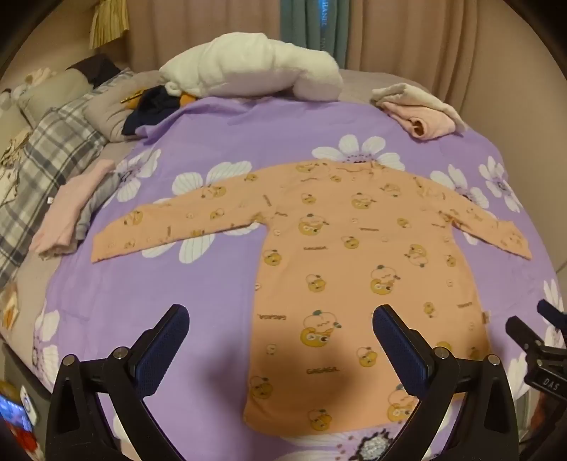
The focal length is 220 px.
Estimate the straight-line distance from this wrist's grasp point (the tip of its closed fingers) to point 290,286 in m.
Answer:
0.14

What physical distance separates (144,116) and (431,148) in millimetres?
872

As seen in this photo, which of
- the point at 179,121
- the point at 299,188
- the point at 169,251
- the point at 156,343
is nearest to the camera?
the point at 156,343

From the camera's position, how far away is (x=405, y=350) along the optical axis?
6.9cm

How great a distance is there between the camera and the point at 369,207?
363mm

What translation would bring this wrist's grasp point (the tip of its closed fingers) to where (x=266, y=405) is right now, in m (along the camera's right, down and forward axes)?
(-0.017, 0.134, 0.052)

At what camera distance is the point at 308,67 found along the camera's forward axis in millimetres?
400

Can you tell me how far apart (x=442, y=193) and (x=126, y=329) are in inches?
25.06

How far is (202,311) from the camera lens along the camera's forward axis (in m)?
0.26

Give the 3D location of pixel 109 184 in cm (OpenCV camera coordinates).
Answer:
(-42.6, -14.6, 39.9)

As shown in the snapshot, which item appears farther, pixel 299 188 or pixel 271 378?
pixel 299 188

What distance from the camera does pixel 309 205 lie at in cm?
35.9

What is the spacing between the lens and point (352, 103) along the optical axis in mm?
527

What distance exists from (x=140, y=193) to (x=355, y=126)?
0.56m

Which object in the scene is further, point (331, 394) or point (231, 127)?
point (231, 127)

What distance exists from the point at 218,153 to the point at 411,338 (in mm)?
517

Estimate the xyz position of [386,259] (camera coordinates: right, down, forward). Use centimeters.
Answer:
(15.2, 2.4, 29.7)

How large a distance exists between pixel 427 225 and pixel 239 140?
46.2 cm

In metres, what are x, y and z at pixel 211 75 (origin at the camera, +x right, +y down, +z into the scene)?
(-0.188, -0.443, 0.428)

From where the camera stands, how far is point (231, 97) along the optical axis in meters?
0.51

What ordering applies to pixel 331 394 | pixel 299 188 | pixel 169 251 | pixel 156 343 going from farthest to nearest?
pixel 299 188 → pixel 169 251 → pixel 331 394 → pixel 156 343

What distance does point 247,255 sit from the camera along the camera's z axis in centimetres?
30.8

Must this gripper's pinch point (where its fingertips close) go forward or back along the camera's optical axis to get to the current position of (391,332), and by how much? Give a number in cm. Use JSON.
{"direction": "back", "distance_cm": 4.7}

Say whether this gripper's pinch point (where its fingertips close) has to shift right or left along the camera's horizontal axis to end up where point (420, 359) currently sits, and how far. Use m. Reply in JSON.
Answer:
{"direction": "right", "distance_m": 0.050}

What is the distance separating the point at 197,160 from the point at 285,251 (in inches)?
12.87

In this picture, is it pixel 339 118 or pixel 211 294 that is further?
pixel 339 118

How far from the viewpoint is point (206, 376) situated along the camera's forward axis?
206mm
